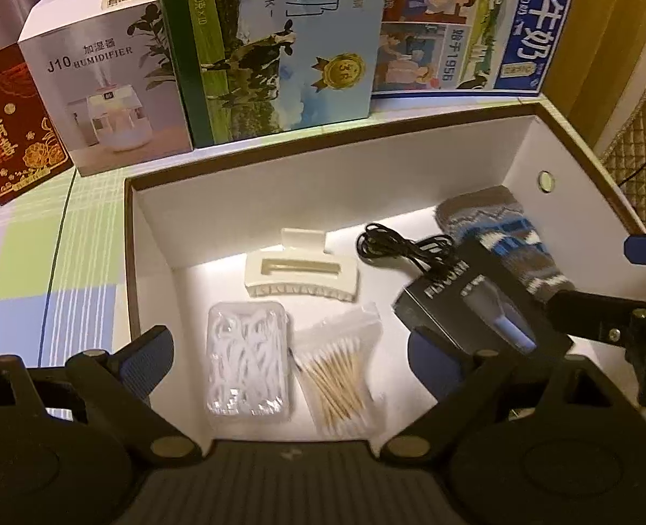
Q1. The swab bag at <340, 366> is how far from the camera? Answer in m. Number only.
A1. 0.275

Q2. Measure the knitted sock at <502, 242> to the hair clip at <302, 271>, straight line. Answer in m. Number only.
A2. 0.167

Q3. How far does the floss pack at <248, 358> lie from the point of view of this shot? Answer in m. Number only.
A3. 0.269

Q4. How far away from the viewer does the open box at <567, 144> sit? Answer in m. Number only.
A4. 0.283

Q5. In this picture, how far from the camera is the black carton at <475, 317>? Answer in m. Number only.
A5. 0.272

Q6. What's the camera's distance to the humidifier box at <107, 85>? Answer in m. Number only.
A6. 0.303

